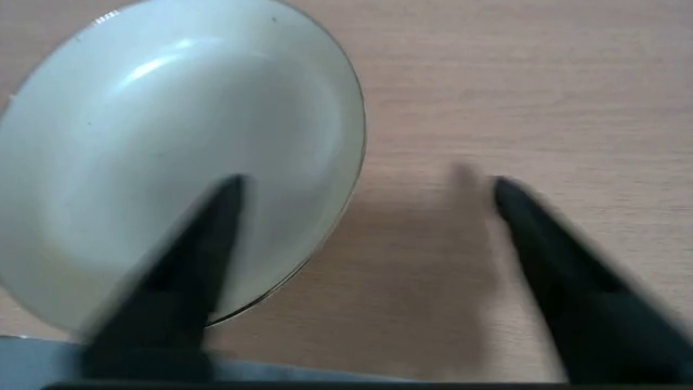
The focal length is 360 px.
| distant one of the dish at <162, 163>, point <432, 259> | the dish at <162, 163> |
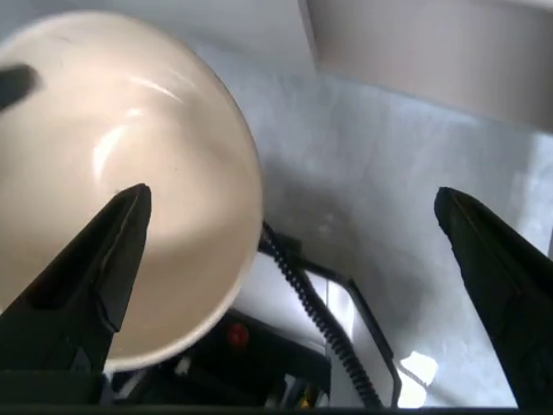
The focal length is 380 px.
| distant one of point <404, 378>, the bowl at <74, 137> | point <404, 378> |
